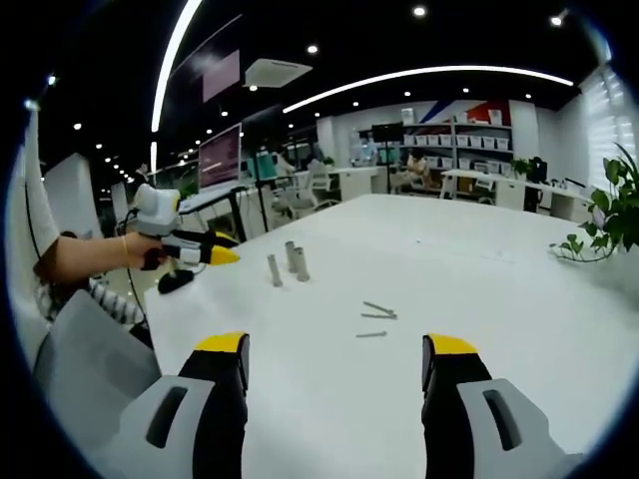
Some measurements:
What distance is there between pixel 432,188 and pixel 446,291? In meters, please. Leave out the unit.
4.639
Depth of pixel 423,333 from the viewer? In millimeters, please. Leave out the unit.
245
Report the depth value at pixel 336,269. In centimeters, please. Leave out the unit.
43.9
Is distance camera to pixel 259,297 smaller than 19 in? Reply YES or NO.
YES
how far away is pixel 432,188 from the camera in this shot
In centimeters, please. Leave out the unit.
422.8
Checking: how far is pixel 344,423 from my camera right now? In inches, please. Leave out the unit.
5.8
